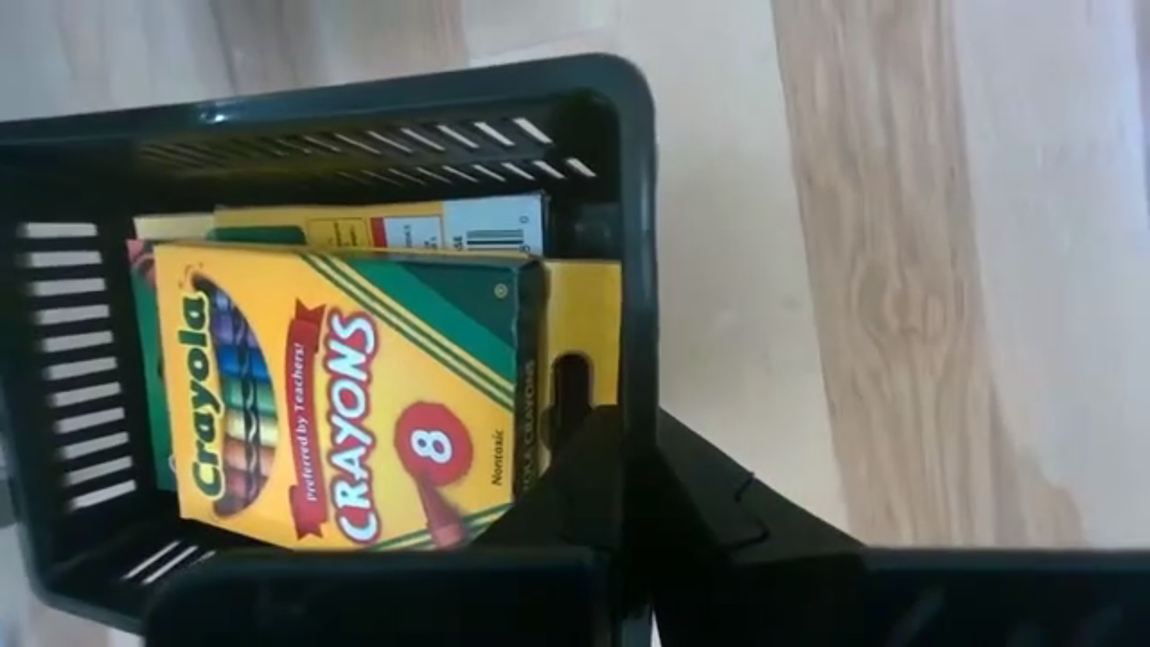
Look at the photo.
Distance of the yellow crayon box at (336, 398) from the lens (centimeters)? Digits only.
12.5
